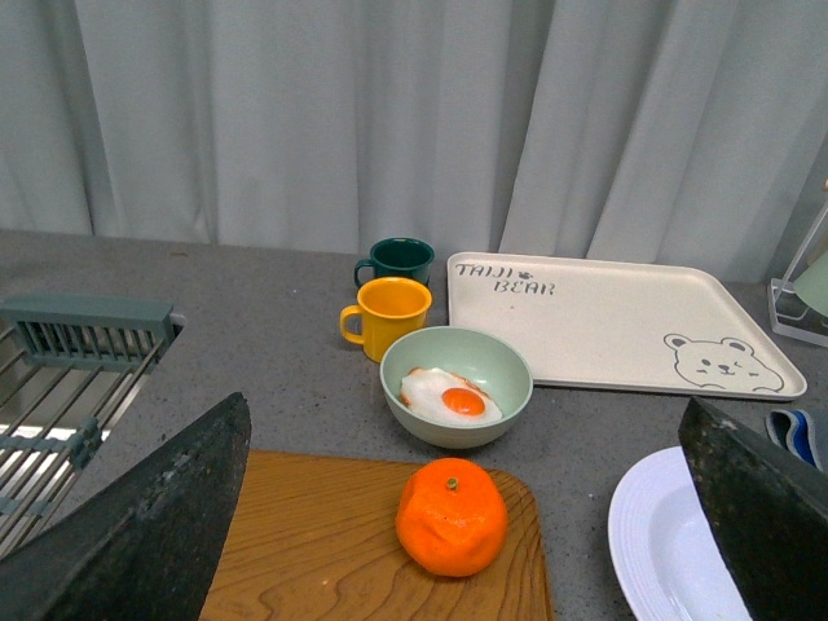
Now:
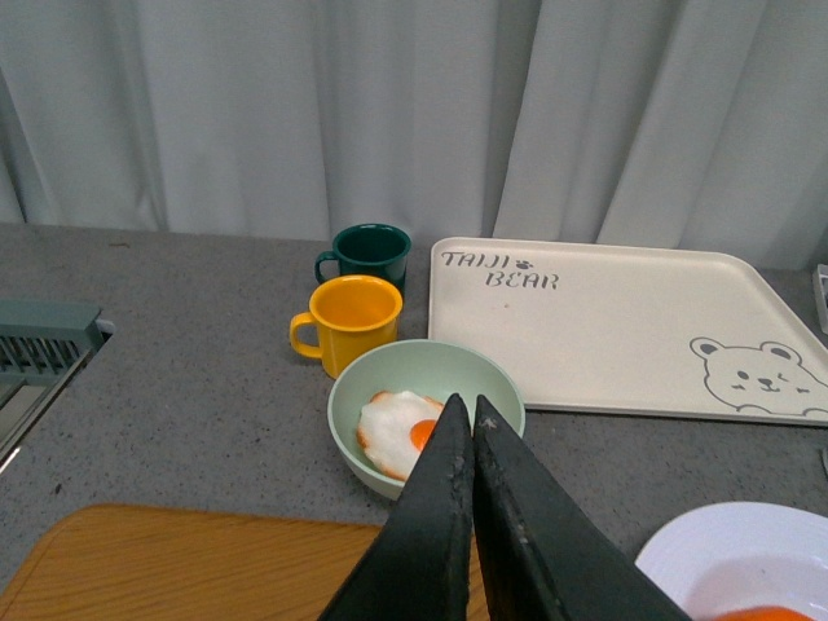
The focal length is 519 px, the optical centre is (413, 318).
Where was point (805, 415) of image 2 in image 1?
[754, 392]
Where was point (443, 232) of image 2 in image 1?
[456, 247]
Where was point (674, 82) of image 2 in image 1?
[648, 126]
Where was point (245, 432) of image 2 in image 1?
[306, 399]
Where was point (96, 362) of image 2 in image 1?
[176, 346]
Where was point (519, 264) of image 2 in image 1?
[521, 275]
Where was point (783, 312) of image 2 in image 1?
[741, 315]
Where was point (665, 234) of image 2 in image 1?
[644, 251]
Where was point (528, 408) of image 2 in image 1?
[535, 383]
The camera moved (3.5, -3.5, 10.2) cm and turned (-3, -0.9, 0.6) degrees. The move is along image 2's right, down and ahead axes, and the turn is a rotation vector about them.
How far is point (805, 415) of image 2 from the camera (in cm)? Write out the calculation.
Match in image 1: (754, 392)
Lens distortion: small
Corrected for the turn = (754, 392) rotated by (3, 0.9, -0.6) degrees = (764, 361)
Disparity in y = 361 − 415 = -54 px
Pixels from centre = 361 − 318 = 43 px
Depth = (focal length × move down − pixels from centre × move ahead) / disparity = (519 × (-3.5) − 43 × 10.2) / (-54) = (-1816.5 − 438.6) / (-54) = -2255.1 / (-54) = 41.8 cm
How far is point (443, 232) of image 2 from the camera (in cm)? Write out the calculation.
Match in image 1: (456, 247)
Lens distortion: small
Corrected for the turn = (456, 247) rotated by (3, 0.9, -0.6) degrees = (464, 218)
Disparity in x = 464 − 443 = 21 px
Pixels from centre = 464 − 413 = 51 px
Depth = (focal length × move right − pixels from centre × move ahead) / disparity = (519 × 3.5 − 51 × 10.2) / 21 = (1816.5 − 520.2) / 21 = 1296.3 / 21 = 61.7 cm
